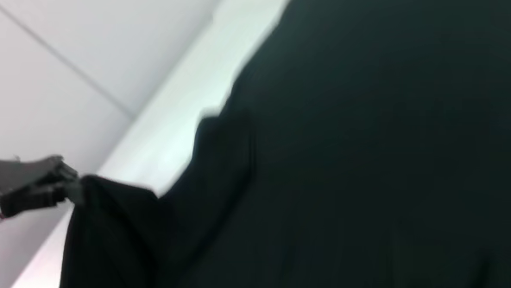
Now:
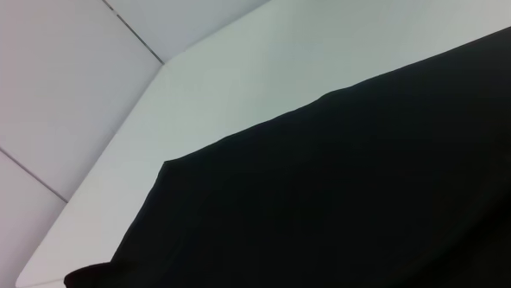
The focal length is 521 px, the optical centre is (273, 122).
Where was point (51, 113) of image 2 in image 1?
out of view
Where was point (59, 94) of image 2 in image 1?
out of view
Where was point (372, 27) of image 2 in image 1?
out of view
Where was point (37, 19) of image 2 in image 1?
out of view
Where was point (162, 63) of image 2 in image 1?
out of view
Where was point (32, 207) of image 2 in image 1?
out of view
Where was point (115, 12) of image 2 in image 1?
out of view
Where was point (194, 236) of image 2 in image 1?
out of view
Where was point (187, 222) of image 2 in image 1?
out of view
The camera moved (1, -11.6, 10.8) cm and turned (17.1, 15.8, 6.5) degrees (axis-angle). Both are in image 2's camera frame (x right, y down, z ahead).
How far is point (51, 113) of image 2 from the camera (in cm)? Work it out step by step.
Same point in image 1: out of view, so can't triangulate
Estimated depth ≈ 94.5 cm
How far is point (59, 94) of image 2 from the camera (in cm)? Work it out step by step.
Same point in image 1: out of view, so can't triangulate
Estimated depth ≈ 96.5 cm
